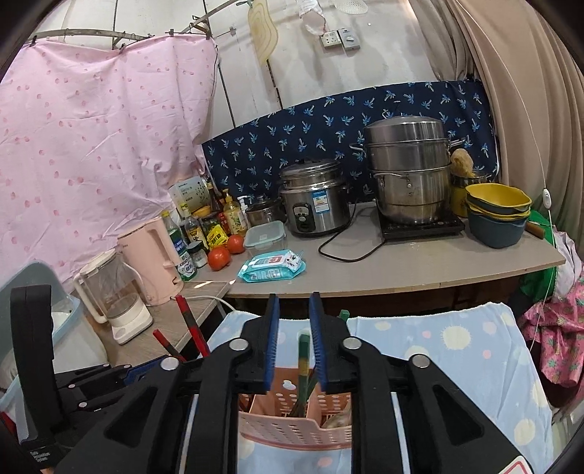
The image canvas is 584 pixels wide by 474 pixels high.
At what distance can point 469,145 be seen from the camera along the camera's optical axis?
664 mm

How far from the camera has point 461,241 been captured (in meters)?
0.557

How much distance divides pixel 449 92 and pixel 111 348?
1.529m

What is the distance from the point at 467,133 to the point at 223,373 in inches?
42.75

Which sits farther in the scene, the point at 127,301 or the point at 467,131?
the point at 467,131

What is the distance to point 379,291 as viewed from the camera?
19.57 inches

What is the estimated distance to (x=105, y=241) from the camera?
23.07 inches

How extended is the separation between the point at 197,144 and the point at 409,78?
1.138 metres

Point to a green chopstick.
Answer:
[303,361]

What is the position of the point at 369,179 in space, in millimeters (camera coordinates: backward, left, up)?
(-987, -355, 308)

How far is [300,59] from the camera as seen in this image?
0.847 m

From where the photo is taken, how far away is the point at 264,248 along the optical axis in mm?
753

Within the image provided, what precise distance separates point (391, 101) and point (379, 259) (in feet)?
2.260

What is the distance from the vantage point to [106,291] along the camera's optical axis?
0.553m

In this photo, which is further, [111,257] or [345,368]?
[111,257]

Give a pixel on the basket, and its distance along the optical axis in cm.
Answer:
[292,423], 17.3 cm

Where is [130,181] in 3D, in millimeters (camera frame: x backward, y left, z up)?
(-692, 636, 248)

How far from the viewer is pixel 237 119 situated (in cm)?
107.7

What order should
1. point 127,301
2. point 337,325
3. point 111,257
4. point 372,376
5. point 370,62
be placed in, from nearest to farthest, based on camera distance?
point 372,376, point 337,325, point 111,257, point 127,301, point 370,62
